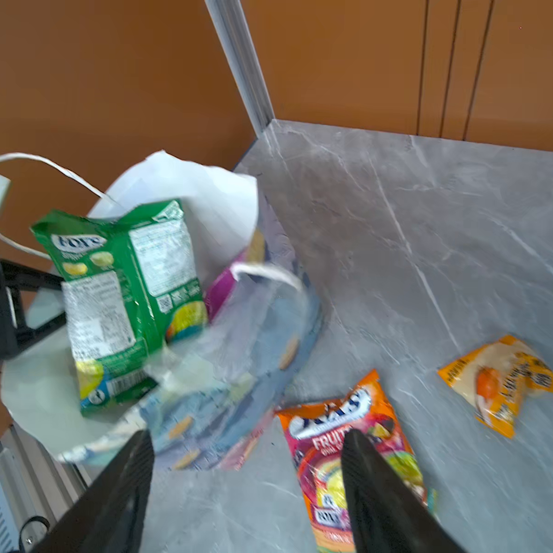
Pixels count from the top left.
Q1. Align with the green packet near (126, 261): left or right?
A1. left

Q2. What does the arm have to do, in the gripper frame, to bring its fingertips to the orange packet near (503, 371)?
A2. right: 25 cm, down: 13 cm and forward: 17 cm

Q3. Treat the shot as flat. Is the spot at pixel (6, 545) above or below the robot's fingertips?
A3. below

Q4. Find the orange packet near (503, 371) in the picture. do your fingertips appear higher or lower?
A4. lower

